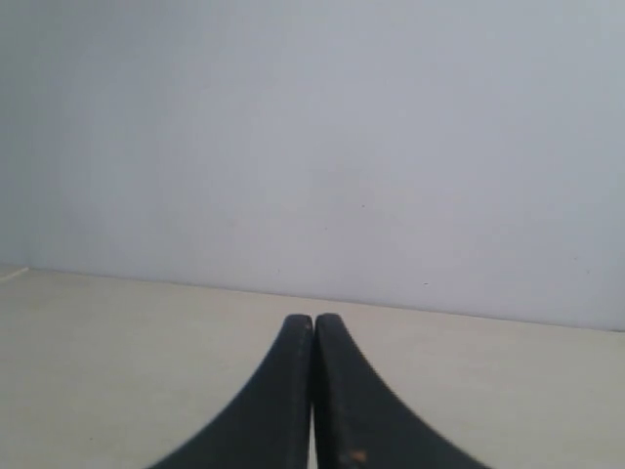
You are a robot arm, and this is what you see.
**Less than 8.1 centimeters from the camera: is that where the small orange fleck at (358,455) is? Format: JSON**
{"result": true}

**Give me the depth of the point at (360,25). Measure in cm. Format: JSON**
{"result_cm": 65.0}

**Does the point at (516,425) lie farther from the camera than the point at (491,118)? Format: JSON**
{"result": false}

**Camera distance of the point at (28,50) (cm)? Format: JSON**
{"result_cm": 84.8}

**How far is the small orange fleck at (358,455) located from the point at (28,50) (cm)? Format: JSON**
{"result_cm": 98.3}

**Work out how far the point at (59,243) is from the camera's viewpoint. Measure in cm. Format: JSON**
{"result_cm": 99.4}

